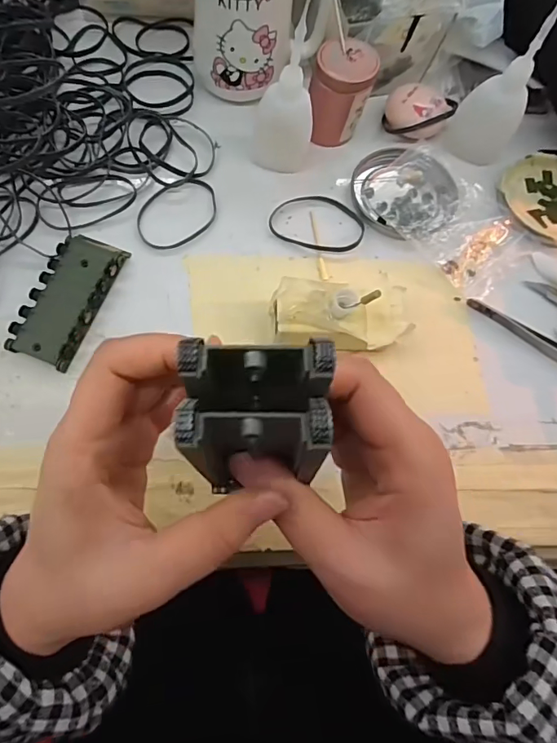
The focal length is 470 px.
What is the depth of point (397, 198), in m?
0.352
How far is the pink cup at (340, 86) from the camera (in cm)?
36.0
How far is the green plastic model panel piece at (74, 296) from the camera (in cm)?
31.9
